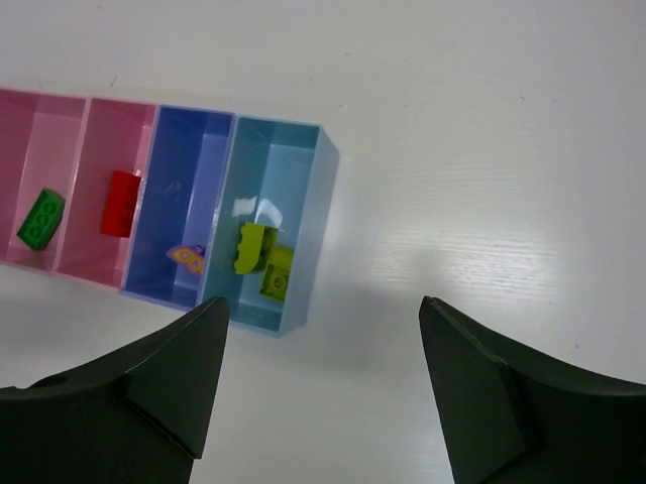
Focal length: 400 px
From the camera's viewpoint, the farther of the surface at 9,115 and the surface at 395,260 is the surface at 9,115.
The 3D distance between the surface at 312,207 and the surface at 490,287 comes to 6.5 inches.
The picture puts the surface at 490,287 at a depth of 13.2 inches.
Looking at the surface at 590,26 and the surface at 555,416, the one further back is the surface at 590,26.
distance from the surface at 555,416 to the surface at 590,26 is roughly 15.3 inches
